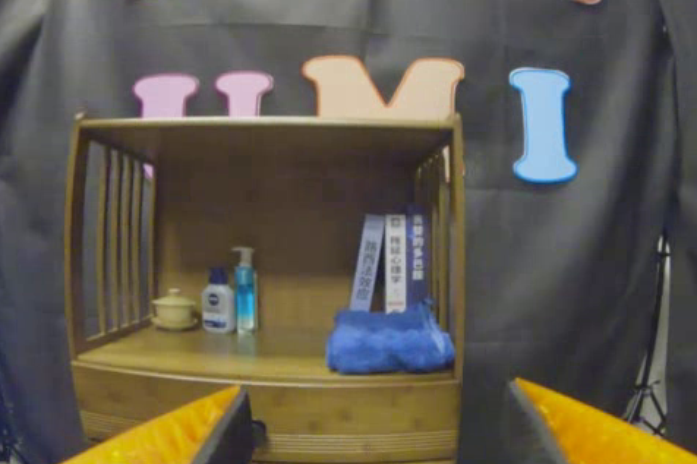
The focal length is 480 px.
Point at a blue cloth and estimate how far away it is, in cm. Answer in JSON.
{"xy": [385, 341], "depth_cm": 63.9}
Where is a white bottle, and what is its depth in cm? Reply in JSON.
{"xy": [215, 297], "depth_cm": 88.5}
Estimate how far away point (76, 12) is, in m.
0.926
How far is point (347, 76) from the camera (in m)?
1.048
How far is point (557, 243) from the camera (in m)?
1.098
